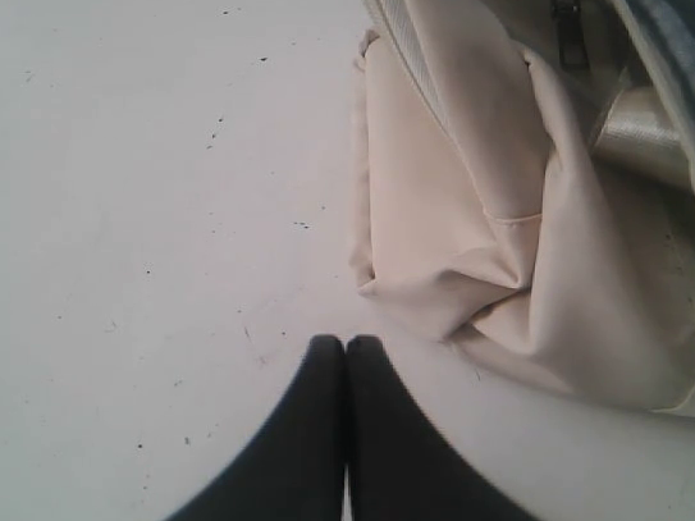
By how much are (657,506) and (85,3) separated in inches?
20.61

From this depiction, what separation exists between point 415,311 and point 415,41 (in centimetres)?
10.3

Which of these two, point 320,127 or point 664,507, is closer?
point 664,507

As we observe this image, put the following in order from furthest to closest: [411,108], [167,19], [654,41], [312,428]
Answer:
[167,19]
[411,108]
[654,41]
[312,428]

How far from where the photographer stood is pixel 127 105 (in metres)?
0.403

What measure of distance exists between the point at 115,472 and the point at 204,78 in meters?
0.269

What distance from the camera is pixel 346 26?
453 mm

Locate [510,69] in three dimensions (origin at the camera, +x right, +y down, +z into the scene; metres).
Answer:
(0.049, -0.058, 0.189)

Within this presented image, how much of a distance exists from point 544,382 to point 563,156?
83mm

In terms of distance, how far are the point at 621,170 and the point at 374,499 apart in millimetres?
155

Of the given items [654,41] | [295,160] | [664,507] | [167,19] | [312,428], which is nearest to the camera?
[312,428]

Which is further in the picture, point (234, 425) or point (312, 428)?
point (234, 425)

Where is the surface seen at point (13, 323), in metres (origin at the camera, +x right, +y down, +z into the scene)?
(-0.152, 0.028, 0.289)

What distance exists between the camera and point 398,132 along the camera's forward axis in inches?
11.06

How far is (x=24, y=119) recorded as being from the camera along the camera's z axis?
15.74 inches

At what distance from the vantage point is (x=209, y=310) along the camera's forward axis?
28.7 centimetres

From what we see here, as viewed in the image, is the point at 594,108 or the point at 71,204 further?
the point at 71,204

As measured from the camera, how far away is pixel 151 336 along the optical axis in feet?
0.918

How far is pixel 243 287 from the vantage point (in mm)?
294

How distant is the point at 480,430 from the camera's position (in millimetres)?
241

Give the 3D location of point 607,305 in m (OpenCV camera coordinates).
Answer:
(0.077, 0.013, 0.191)

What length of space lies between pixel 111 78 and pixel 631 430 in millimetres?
375

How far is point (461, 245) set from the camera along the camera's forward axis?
0.747 ft
